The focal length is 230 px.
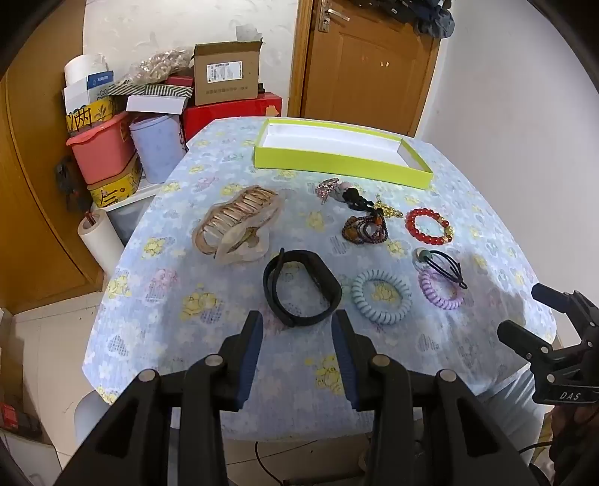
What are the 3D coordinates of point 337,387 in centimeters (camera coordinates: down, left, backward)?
(8.8, -2.8, -13.4)

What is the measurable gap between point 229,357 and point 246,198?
5.57 inches

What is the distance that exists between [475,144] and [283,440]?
1.539m

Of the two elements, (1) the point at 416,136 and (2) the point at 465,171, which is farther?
(1) the point at 416,136

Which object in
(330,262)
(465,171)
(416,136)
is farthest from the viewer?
(416,136)

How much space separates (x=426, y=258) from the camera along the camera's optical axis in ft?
0.670

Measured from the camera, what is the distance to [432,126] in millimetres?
1176

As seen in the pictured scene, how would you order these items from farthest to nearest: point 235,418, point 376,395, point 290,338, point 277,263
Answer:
point 277,263
point 290,338
point 235,418
point 376,395

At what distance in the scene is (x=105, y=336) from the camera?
0.132 meters

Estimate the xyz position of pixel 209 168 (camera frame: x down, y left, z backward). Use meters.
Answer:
(-0.130, 0.127, -0.302)

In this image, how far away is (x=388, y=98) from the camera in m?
1.007

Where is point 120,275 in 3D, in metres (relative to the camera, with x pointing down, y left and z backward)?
(0.018, 0.167, -0.172)

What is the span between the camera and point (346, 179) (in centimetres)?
30.8

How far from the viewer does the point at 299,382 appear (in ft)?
0.446

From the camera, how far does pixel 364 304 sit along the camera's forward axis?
17.6 centimetres

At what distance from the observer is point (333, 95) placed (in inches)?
36.13

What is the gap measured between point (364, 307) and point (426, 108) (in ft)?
5.263

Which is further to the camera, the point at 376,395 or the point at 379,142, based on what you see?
the point at 379,142

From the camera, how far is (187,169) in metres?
0.300

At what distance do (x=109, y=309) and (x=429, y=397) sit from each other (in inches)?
8.99

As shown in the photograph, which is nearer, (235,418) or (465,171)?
(235,418)

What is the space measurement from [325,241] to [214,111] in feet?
2.554

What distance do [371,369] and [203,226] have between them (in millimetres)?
150
